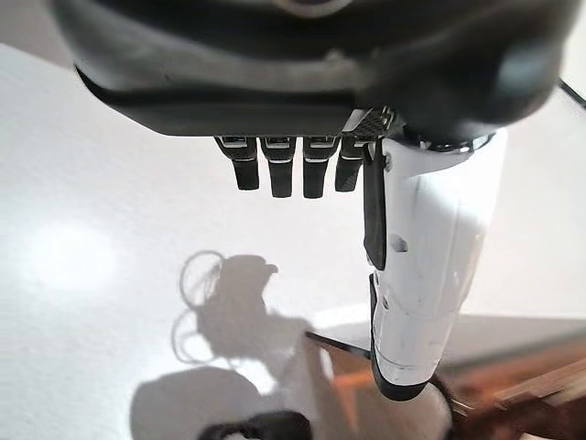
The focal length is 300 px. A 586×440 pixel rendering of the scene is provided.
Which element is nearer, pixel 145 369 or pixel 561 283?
pixel 145 369

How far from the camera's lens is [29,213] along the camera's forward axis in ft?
1.809

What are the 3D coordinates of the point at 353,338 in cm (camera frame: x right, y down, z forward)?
(10.5, 24.5, 59.3)

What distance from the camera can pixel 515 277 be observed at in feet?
2.300

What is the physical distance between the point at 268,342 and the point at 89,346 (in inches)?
11.70

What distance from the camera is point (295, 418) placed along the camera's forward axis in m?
0.510

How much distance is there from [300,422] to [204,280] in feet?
0.985

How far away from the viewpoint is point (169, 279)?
1.831 feet

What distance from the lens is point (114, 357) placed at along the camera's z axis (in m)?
0.491

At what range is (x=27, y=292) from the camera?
50.2cm

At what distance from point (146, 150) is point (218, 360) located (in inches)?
18.29

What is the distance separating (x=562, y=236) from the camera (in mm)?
787

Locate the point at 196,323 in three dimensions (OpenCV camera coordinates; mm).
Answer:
(-190, 194, 538)

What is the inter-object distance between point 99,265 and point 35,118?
36.6 centimetres

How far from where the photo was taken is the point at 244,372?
0.524 m

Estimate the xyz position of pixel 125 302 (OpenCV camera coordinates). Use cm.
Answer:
(-31.1, 15.5, 52.7)

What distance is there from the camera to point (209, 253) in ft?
1.949

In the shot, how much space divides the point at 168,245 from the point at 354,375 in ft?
1.435

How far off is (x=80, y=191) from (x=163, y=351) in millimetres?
355

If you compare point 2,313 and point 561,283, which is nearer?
point 2,313
